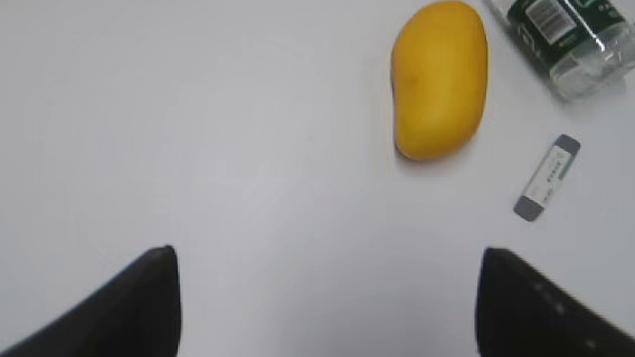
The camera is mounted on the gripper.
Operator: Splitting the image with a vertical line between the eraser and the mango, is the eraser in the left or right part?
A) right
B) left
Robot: A) right
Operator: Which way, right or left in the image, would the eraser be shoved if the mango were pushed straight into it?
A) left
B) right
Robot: B) right
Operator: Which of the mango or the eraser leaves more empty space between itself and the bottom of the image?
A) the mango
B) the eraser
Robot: A) the mango
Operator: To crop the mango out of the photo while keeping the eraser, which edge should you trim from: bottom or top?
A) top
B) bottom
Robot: A) top
